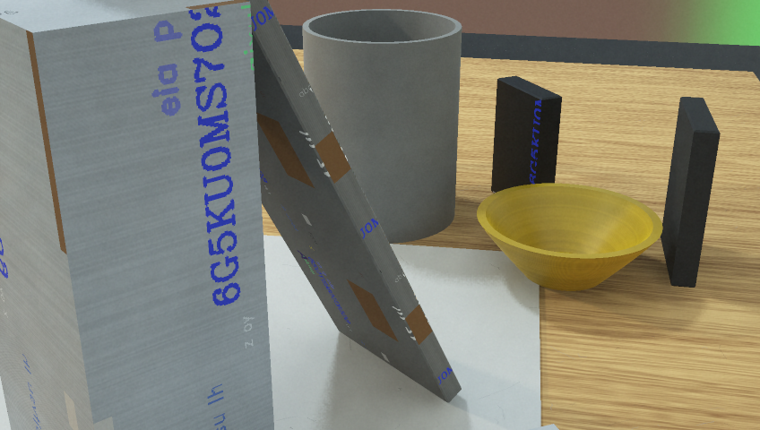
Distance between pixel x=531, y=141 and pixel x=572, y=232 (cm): 6 cm
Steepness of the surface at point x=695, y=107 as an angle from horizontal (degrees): 0°
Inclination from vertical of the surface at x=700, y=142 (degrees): 0°
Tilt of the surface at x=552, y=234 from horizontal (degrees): 49°
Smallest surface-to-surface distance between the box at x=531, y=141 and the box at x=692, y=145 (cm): 6 cm
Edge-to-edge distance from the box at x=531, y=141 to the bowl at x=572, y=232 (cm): 2 cm
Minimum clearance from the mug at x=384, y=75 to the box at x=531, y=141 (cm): 3 cm
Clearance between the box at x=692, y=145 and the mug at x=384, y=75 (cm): 11 cm
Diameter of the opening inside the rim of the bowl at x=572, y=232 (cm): 8 cm
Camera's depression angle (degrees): 24°
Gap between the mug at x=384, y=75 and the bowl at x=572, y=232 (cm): 3 cm
